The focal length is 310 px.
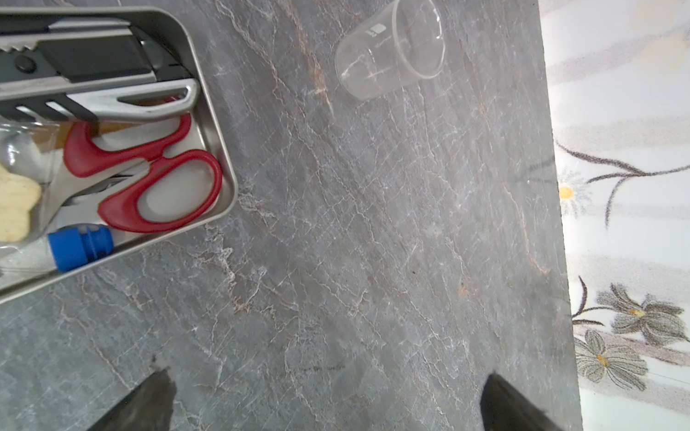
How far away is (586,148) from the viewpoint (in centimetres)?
46.5

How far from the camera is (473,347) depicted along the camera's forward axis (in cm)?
33.5

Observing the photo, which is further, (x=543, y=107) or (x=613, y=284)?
(x=613, y=284)

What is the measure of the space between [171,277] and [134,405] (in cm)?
8.4

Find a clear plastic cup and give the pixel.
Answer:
(390,42)

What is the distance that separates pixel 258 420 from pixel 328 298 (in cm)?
8.0

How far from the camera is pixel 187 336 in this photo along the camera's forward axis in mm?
158

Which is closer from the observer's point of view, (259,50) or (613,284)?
(259,50)

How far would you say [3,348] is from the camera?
0.12m

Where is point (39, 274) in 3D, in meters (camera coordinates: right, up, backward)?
(-0.126, -0.023, -0.118)

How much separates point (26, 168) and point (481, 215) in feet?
1.15

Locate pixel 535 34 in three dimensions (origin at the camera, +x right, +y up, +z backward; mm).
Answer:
(240, 216, -407)

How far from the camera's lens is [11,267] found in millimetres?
110

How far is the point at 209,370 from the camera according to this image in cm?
16.6

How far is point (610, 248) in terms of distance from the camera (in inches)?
19.38

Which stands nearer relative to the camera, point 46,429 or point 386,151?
point 46,429

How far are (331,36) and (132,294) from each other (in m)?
0.19

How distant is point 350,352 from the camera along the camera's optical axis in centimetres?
23.0
